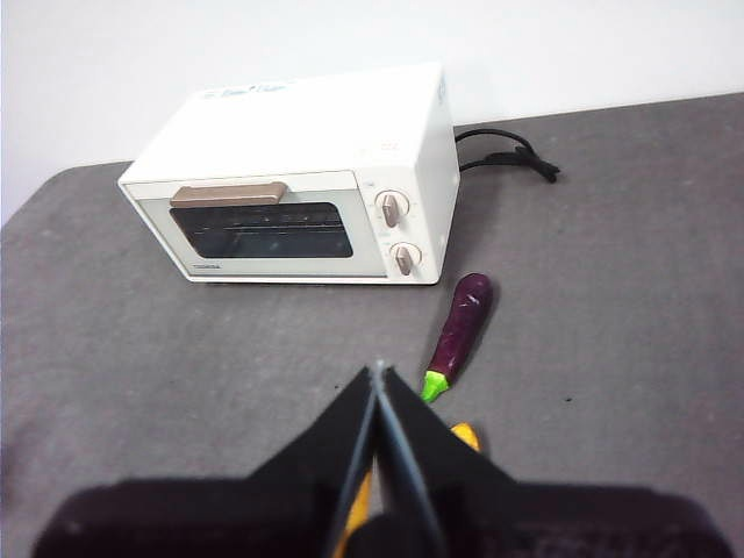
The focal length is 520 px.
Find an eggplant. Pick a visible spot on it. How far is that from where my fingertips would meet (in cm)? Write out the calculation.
Where the fingertips would meet: at (380, 378), depth: about 13.4 cm
Eggplant: at (473, 291), depth: about 59.2 cm
Ahead = object depth - fingertip depth = 59.2 - 13.4 = 45.8 cm
Right of the fingertips: about 10.5 cm
Down from the fingertips: about -1.0 cm
Total distance = sqrt(ahead^2 + right^2 + down^2) = sqrt(45.8^2 + 10.5^2 + (-1.0)^2) = 47.0 cm
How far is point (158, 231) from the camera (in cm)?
67.1
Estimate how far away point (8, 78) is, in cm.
95.6
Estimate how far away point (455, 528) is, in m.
0.062
